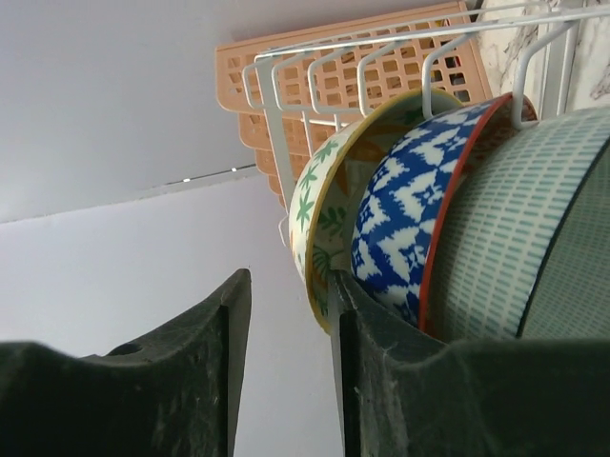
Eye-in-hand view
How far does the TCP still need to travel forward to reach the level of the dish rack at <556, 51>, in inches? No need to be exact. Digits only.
7
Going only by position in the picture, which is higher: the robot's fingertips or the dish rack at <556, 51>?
The dish rack at <556, 51>.
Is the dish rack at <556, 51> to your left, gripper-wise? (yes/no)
No.
